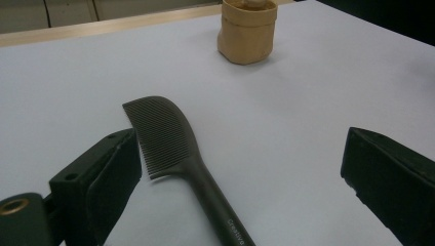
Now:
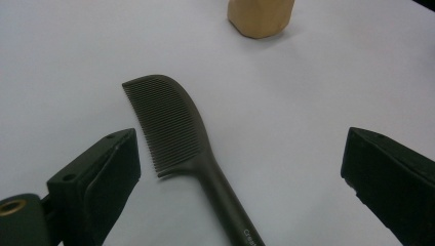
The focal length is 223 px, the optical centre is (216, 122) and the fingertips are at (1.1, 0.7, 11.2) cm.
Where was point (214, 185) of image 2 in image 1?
[203, 186]
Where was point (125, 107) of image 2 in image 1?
[124, 122]
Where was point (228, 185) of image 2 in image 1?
[216, 185]
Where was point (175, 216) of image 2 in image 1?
[166, 214]
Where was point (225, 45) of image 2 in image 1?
[215, 71]
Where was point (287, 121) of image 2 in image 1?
[273, 130]
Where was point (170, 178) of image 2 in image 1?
[162, 181]
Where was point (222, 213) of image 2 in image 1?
[209, 210]
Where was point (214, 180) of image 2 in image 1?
[203, 182]
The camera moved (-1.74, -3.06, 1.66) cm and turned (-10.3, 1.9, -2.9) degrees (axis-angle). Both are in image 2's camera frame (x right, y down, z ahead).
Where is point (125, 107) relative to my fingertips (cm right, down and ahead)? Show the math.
Match in image 1: (124, 122)
Lens distortion: small
Without the rotation = (124, 122) rotated by (10.3, -1.9, 2.9) degrees = (115, 76)
Disparity in y = 76 - 107 = -31 px
Pixels from centre = 76 - 122 = -46 px
Depth = (focal length · move down - pixels from centre · move ahead) / disparity = (223 · (-3.06) - (-46) · 1.66) / (-31) = (-682.38 - (-76.36)) / (-31) = -606.02 / (-31) = 19.5 cm
Right of the camera = (x - centre x) · depth / focal length = (125 - 216) · 19.5 / 223 = -8.0 cm
Down from the camera = (y - centre y) · depth / focal length = (107 - 122) · 19.5 / 223 = -1.3 cm
Offset = (right, down, depth) - fingertips = (-8.0, -1.3, 19.5) - (1.1, 0.7, 11.2) = (-9.1, -2.0, 8.3) cm
Is that point where the fingertips would close? no
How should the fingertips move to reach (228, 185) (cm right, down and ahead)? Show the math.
Match in image 1: (216, 185)
Lens distortion: small
Without the rotation = (216, 185) rotated by (10.3, -1.9, 2.9) degrees = (207, 143)
Disparity in y = 143 - 185 = -42 px
Pixels from centre = 143 - 122 = 21 px
Depth = (focal length · move down - pixels from centre · move ahead) / disparity = (223 · (-3.06) - 21 · 1.66) / (-42) = (-682.38 - 34.86) / (-42) = -717.24 / (-42) = 17.1 cm
Right of the camera = (x - centre x) · depth / focal length = (228 - 216) · 17.1 / 223 = 0.9 cm
Down from the camera = (y - centre y) · depth / focal length = (185 - 122) · 17.1 / 223 = 4.8 cm
Offset = (right, down, depth) - fingertips = (0.9, 4.8, 17.1) - (1.1, 0.7, 11.2) = (-0.2, 4.1, 5.9) cm
Is that point where the fingertips would close? no
